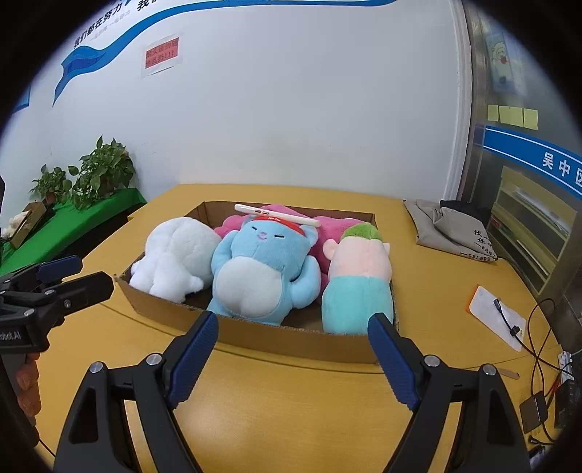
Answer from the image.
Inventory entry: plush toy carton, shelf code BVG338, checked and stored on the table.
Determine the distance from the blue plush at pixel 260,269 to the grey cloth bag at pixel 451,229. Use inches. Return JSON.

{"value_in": 22.9}

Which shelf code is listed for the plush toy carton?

The shelf code listed is BVG338.

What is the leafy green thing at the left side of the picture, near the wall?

It is a potted plant.

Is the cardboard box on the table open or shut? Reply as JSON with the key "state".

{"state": "open"}

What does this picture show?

A box of colorful plush toys sits on a yellow wooden table in a room, with black gripper fingers visible at the bottom and potted plants off to the left.

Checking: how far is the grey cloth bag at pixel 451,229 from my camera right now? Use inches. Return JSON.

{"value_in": 21.6}

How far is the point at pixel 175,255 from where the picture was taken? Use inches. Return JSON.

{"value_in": 12.8}

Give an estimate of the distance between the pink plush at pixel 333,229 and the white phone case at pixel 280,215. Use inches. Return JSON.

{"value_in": 4.0}

